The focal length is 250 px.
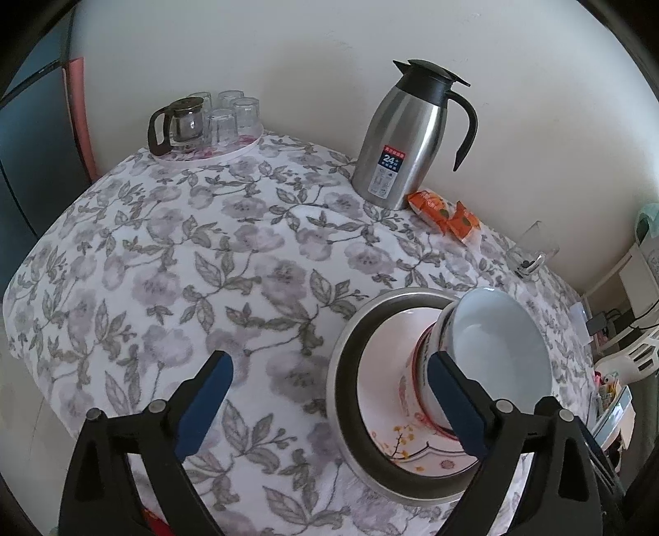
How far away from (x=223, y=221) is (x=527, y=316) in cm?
38.9

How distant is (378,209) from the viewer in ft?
1.42

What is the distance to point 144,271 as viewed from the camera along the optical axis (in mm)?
272

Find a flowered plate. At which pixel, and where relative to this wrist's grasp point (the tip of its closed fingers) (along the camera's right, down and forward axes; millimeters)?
[387, 346], offset (57, 26, 103)

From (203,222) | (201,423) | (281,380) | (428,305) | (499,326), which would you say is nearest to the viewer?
(201,423)

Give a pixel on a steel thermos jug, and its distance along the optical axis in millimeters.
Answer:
(396, 136), 336 millimeters

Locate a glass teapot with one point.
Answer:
(187, 125)

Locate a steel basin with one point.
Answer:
[342,371]

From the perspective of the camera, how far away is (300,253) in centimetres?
34.0

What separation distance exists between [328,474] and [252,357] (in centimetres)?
14.7

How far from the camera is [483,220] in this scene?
1.760ft

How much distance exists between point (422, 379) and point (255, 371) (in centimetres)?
16.5

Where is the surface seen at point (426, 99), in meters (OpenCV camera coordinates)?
(0.145, -0.273, 0.282)

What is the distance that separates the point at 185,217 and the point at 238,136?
0.777 ft

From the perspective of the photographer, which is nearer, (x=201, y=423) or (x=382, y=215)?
(x=201, y=423)

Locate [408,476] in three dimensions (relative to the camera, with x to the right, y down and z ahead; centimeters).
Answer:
(6.8, 16.2, 16.0)

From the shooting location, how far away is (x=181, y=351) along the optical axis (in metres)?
0.23

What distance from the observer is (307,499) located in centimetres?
18.0

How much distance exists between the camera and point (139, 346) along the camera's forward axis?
0.22 metres

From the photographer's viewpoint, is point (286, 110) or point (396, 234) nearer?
point (396, 234)

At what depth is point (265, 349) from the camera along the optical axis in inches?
10.25
